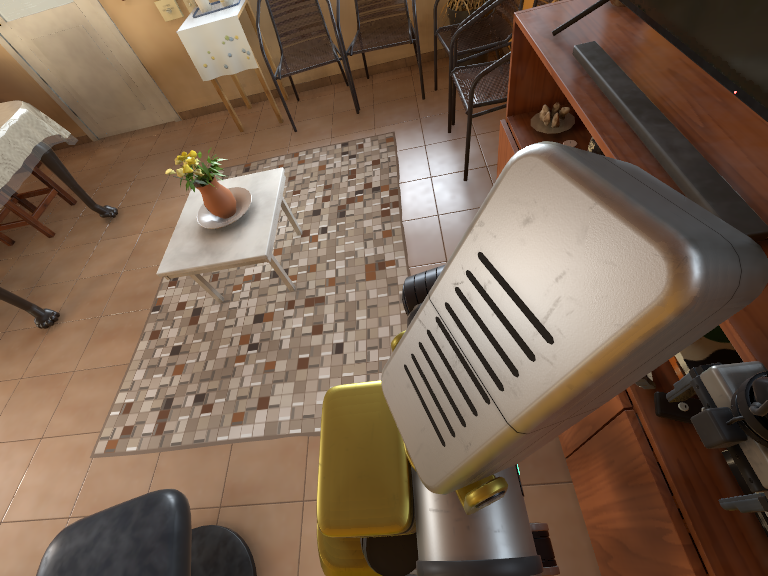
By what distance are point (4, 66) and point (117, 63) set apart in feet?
2.969

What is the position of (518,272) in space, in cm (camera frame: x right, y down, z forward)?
(7.6, -0.9, 20.2)

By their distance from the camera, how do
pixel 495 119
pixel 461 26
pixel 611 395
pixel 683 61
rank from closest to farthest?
pixel 611 395 → pixel 683 61 → pixel 461 26 → pixel 495 119

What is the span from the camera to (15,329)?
2134 mm

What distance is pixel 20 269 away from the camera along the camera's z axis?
247.7cm

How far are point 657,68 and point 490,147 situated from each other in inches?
59.08

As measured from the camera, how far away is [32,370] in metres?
1.920

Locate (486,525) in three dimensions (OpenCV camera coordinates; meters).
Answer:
(0.099, 0.230, 0.345)

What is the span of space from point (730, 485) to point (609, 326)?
717 mm

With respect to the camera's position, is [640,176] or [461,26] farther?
[461,26]

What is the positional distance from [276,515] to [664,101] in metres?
1.617

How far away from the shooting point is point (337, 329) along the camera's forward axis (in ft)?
5.491

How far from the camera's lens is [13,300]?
193.1 cm

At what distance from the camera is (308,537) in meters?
1.226

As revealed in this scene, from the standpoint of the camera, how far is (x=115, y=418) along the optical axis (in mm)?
1643

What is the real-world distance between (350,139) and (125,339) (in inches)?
74.09

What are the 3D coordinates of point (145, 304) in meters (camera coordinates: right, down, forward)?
(-1.357, 0.094, 2.032)

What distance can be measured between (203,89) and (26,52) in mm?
1296

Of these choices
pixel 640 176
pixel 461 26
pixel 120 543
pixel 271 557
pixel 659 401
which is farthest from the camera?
pixel 461 26

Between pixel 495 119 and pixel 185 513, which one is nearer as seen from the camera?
pixel 185 513

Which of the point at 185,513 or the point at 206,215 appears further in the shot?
the point at 206,215

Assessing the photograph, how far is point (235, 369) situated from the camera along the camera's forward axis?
5.453 feet

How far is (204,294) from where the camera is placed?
6.489 feet
